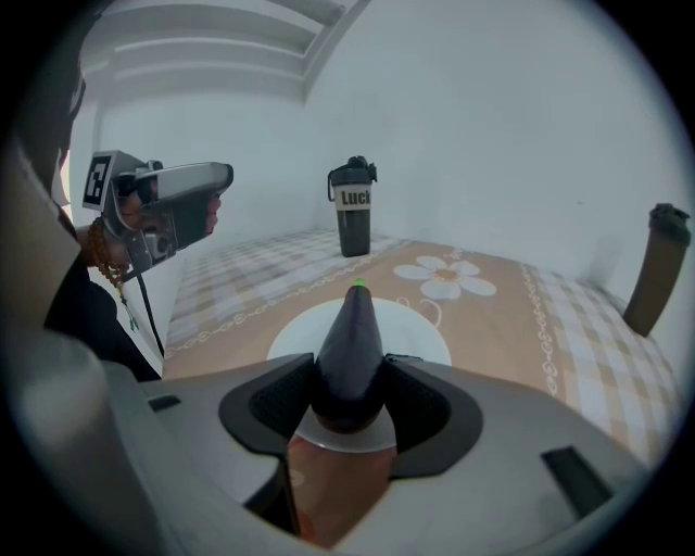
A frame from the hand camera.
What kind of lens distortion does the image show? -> It has a strong fisheye look, with a curved view and dark corners.
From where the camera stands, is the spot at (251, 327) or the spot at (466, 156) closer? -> spot at (251, 327)
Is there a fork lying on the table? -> No, no fork is visible.
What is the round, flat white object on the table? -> Plate
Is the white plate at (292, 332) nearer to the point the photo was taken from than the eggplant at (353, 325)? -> No.
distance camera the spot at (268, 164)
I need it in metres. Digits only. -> 0.60
